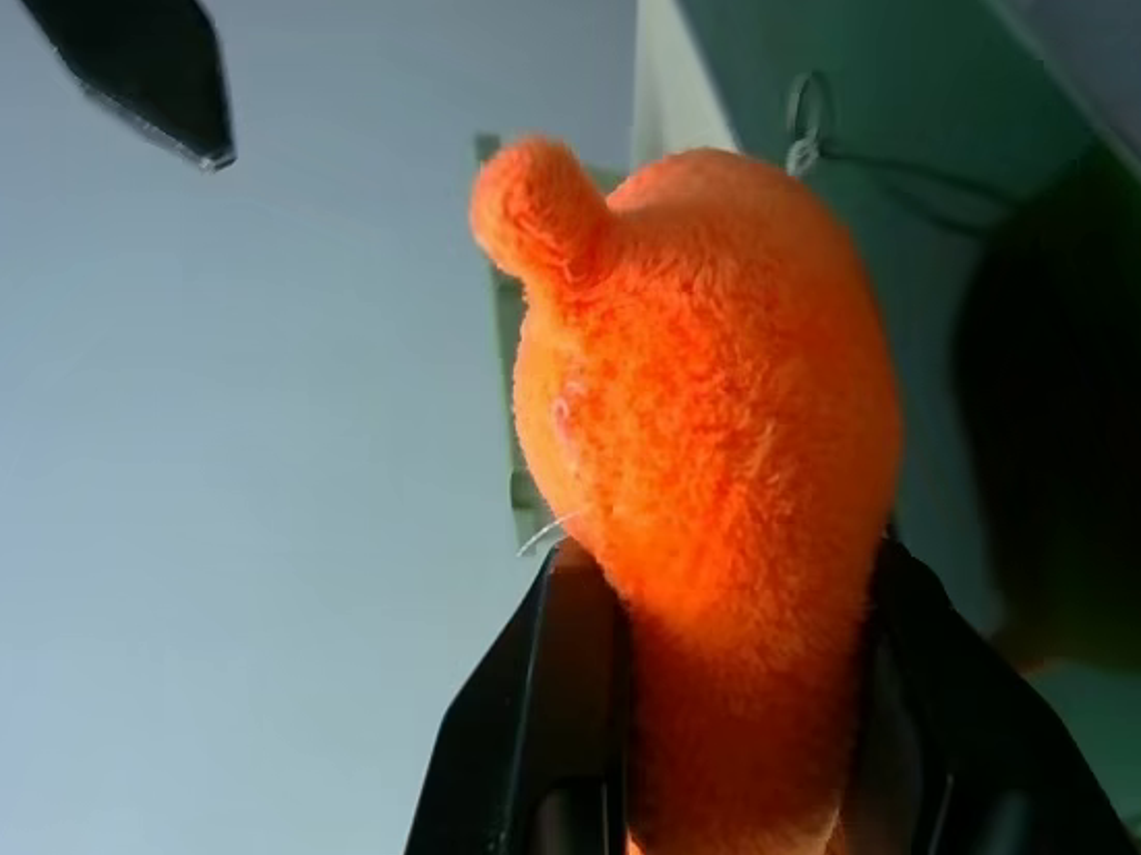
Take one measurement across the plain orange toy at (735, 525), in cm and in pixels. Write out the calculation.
Actual span ≈ 2.8 cm
Edge pixels: (596, 558), (893, 489)
Span in the image = √((893 − 596)² + (558 − 489)²) = 305 px
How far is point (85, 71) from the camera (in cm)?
15.4
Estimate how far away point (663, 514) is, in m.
0.070
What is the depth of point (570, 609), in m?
0.071
